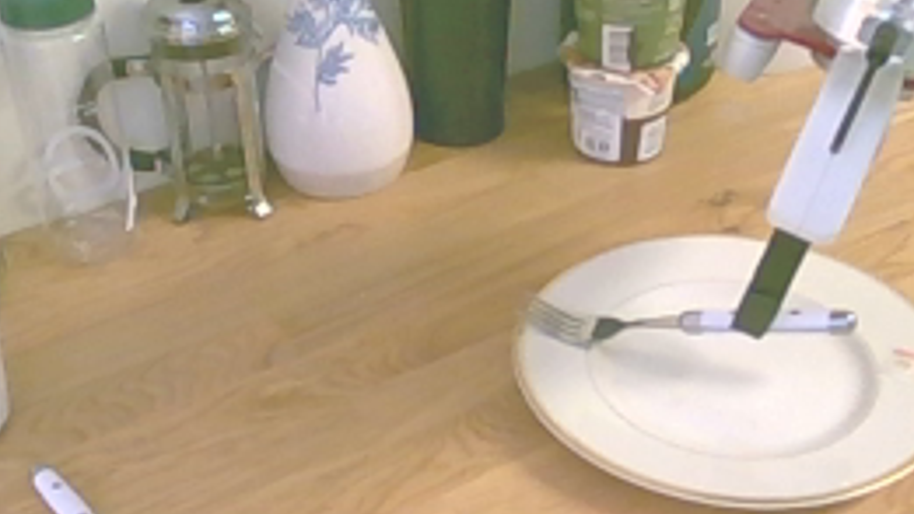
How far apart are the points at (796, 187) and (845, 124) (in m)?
0.039
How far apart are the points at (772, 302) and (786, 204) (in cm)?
12.9
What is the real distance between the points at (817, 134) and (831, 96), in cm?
1.8
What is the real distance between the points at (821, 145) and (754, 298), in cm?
15.3
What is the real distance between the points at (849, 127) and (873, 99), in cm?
2.1
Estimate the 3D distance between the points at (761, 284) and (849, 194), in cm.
13.3
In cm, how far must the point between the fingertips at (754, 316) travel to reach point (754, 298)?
2.0
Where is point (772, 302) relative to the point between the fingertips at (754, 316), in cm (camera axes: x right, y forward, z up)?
0.5, -2.1, 0.7
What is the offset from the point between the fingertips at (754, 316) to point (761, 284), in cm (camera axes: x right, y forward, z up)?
-0.1, -2.4, 1.7
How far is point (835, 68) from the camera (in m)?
0.647
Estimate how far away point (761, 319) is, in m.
0.774
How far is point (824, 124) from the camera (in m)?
0.627
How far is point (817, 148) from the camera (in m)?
0.631
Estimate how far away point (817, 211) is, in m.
0.640
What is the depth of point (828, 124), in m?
0.627
